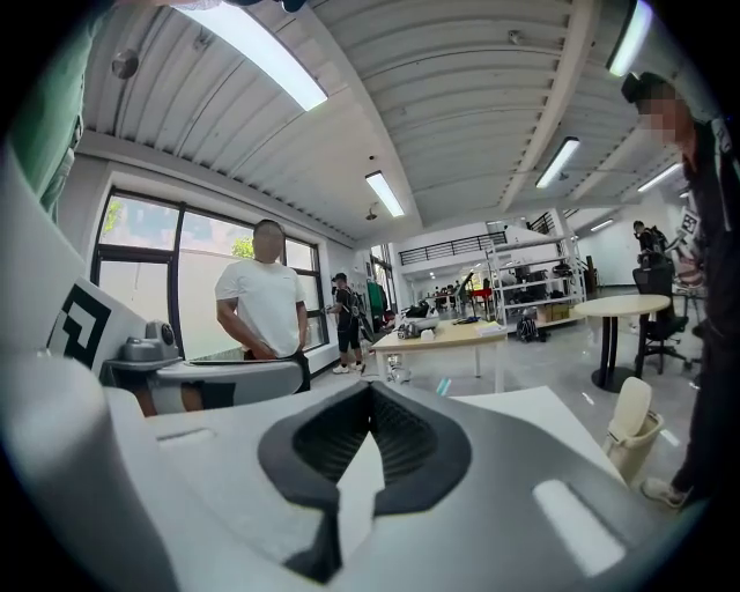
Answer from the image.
Operator: depth check: the spot at pixel (306, 267) vs the spot at pixel (384, 274), which is farther
[A] the spot at pixel (384, 274)
[B] the spot at pixel (306, 267)
Robot: [A]
Operator: Estimate depth: the spot at pixel (378, 152).
[A] 5.6 ft
[B] 13.6 ft
[C] 3.6 ft
[D] 8.7 ft
Robot: [A]
Operator: i need the depth for the spot at pixel (271, 283)
[A] 4.6 ft
[B] 3.1 ft
[C] 2.0 ft
Robot: [B]
